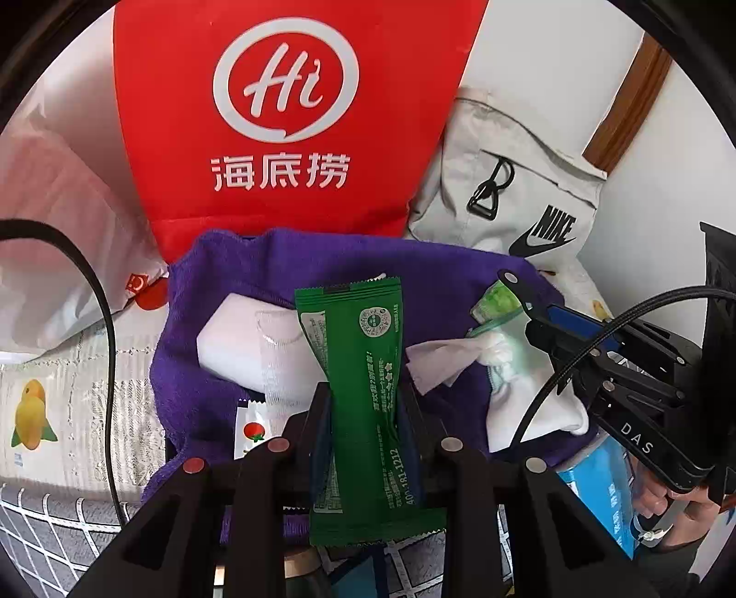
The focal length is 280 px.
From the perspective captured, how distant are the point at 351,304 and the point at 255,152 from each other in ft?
0.396

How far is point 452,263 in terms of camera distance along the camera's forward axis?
254 mm

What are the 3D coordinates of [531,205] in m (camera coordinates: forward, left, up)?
(0.240, -0.175, 0.119)

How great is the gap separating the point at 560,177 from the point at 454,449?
331mm

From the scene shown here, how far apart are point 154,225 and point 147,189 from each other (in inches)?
1.45

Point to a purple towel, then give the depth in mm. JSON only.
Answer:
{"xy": [285, 267], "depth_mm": 213}

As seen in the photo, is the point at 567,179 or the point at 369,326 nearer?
the point at 369,326

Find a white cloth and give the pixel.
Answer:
[538,414]

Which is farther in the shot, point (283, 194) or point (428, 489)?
point (283, 194)

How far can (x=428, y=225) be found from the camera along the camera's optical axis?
0.274 meters

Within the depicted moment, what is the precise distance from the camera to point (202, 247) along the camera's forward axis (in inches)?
7.31

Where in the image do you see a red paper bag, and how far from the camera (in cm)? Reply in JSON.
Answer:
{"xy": [285, 115], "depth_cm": 13.4}

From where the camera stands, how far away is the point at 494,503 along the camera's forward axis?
5.1 centimetres

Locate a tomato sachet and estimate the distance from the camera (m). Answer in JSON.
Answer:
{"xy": [251, 428], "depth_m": 0.139}

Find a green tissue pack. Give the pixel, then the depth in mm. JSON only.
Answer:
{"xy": [497, 304], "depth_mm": 235}

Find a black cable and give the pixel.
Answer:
(106, 322)

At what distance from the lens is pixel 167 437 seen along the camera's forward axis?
11.4 cm

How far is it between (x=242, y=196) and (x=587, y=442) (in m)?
0.335

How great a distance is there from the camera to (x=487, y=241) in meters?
0.265

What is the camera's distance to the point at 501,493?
0.202ft

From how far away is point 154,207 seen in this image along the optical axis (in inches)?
6.32

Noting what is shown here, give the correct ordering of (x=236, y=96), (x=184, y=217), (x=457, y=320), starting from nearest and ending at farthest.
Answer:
1. (x=236, y=96)
2. (x=184, y=217)
3. (x=457, y=320)

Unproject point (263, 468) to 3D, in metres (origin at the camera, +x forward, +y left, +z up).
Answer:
(0.064, 0.026, -0.039)
